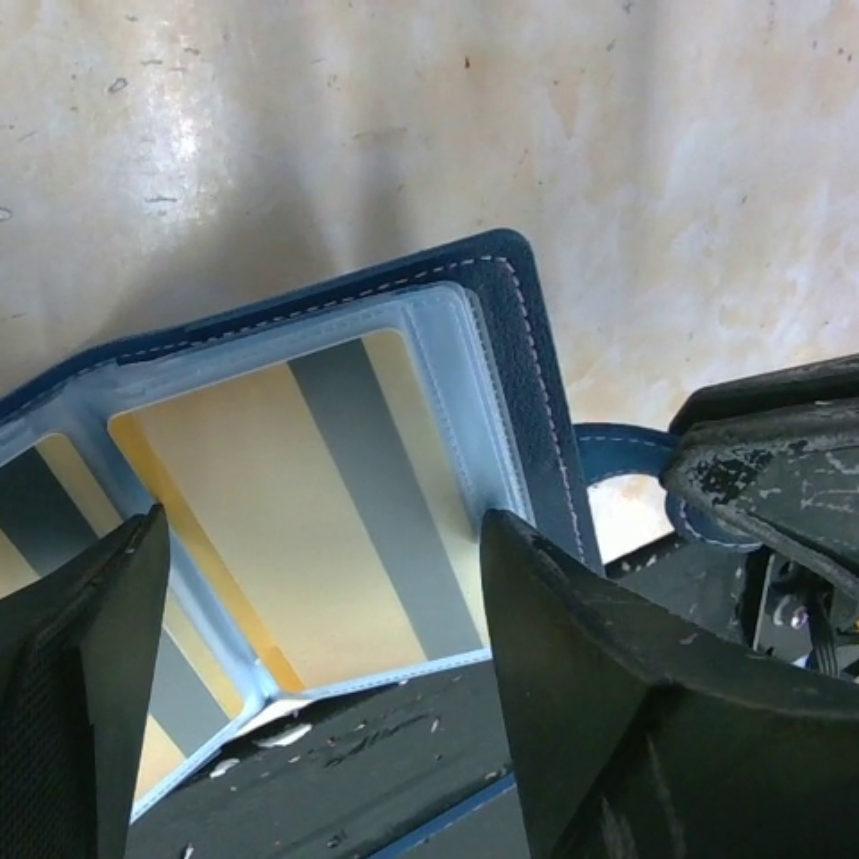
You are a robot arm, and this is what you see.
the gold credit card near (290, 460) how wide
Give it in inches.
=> about 2.0 inches
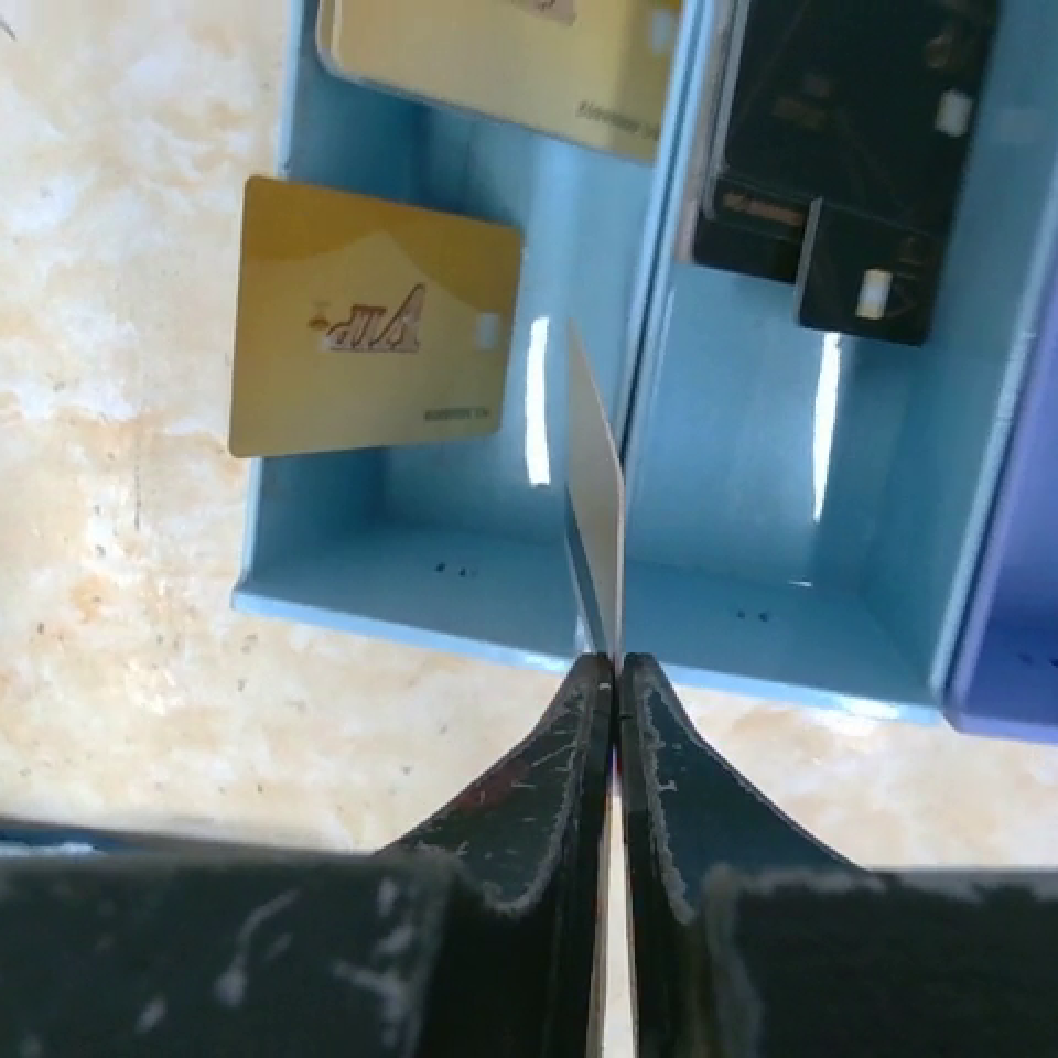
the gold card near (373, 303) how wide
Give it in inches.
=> about 2.1 inches
